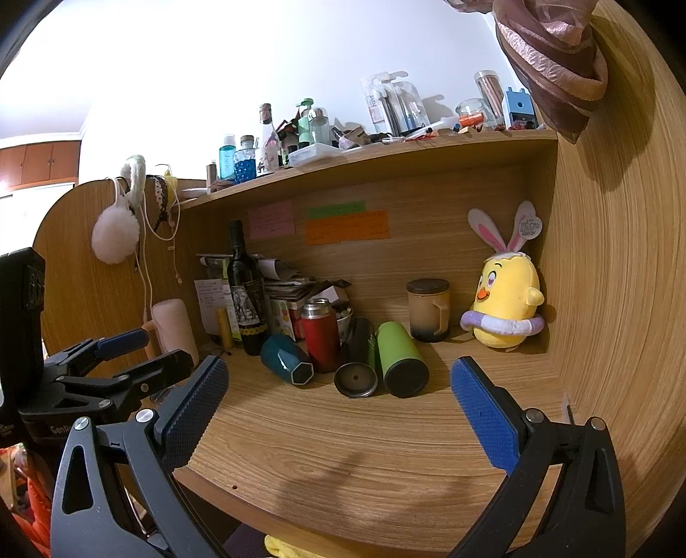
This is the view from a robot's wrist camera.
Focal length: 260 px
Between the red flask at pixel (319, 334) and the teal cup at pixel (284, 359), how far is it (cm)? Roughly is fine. 7
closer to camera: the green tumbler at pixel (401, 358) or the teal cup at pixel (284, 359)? green tumbler
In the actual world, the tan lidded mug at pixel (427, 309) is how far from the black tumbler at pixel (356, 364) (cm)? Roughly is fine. 21
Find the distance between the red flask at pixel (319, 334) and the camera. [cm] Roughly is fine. 45
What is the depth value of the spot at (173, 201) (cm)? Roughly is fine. 50
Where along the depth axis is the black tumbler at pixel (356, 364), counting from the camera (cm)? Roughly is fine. 37
